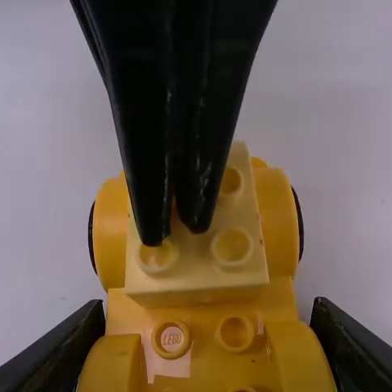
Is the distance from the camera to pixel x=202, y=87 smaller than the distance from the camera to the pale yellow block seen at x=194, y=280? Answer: yes
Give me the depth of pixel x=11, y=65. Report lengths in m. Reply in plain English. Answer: Close to 0.169m.
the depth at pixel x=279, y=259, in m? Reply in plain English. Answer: Pixel x=279, y=259 sits about 0.088m away.
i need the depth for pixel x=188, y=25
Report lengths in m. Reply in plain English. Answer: The depth is 0.045m.
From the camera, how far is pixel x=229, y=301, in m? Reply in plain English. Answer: 0.082m, roughly.
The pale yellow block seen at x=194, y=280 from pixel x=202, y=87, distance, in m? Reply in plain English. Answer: Around 0.043m.
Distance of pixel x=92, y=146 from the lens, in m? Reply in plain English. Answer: Maybe 0.139m.
